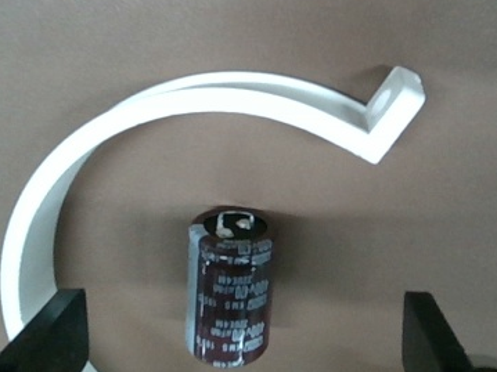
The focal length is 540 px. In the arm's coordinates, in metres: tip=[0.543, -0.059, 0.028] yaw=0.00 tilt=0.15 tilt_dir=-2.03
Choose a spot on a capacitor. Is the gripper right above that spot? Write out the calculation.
Capacitor: pixel (233, 286)
Going straight down, the gripper lands at: (248, 305)
Gap right in the picture ≈ -0.005 m
Gap up in the picture ≈ 0.007 m
Picture right, in the arm's axes = (cos(yaw), sin(yaw)) = (cos(0.00), sin(0.00)) = (1.000, 0.000)
Picture up, in the arm's axes = (-sin(yaw), cos(yaw)) = (0.000, 1.000)
Move = gap right × picture right + gap up × picture up = -0.005 × (1.000, 0.000) + 0.007 × (0.000, 1.000) = (-0.005, 0.007) m
Goal = tip + move = (0.543, -0.059) + (-0.005, 0.007) = (0.538, -0.052) m
Length of the move = √((-0.005)² + 0.007²) = 0.009 m
Lined up (within 0.02 m)? 0.009 < 0.02, so yes
